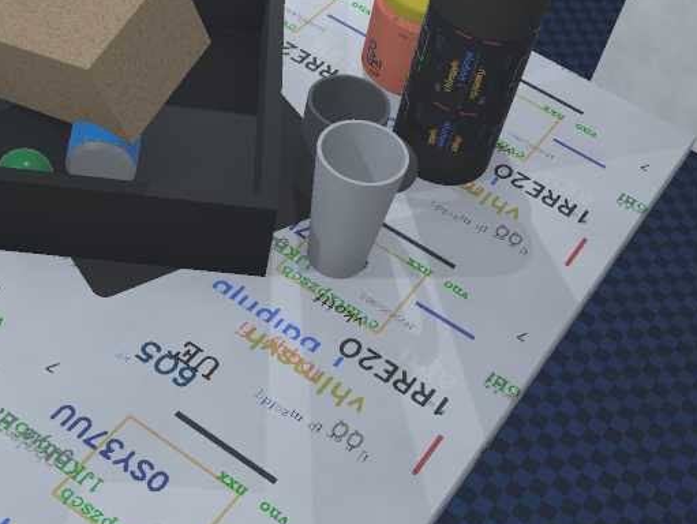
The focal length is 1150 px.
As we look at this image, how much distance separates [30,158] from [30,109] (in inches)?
4.22

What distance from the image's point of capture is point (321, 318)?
853 mm

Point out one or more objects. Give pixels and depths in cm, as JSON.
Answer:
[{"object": "box", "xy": [81, 32], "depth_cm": 81.4}, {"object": "cup", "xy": [352, 202], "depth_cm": 80.6}]

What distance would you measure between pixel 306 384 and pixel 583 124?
0.401m

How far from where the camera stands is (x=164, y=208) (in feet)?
2.657

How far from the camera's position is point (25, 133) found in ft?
3.012

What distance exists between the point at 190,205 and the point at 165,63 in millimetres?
124

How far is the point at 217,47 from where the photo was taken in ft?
3.374

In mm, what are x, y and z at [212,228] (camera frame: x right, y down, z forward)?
(-98, -24, 827)

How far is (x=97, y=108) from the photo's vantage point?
2.746 feet

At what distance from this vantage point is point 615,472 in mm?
1775

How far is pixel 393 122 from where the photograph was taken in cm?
100.9

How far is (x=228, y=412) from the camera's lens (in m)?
0.786

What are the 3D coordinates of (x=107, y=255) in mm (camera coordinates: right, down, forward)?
(-179, -5, 848)
